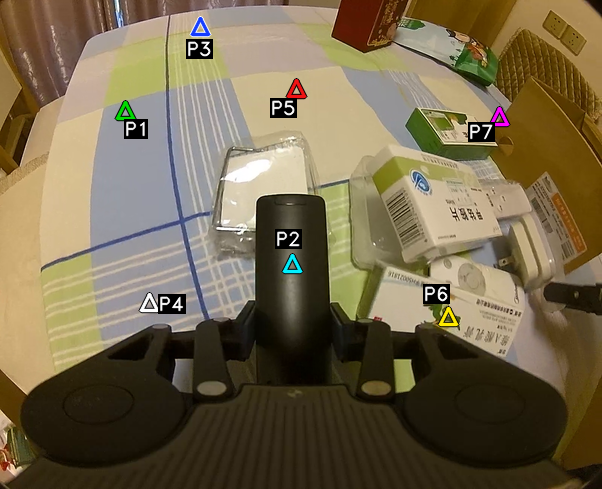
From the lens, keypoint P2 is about 131 millimetres away.
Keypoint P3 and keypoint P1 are 232 millimetres apart.
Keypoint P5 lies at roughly 276 millimetres from the camera.
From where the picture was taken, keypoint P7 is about 368 millimetres away.
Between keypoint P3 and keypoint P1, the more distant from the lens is keypoint P3.
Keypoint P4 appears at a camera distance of 158 millimetres.
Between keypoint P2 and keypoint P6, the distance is 105 millimetres.
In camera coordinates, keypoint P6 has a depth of 151 millimetres.
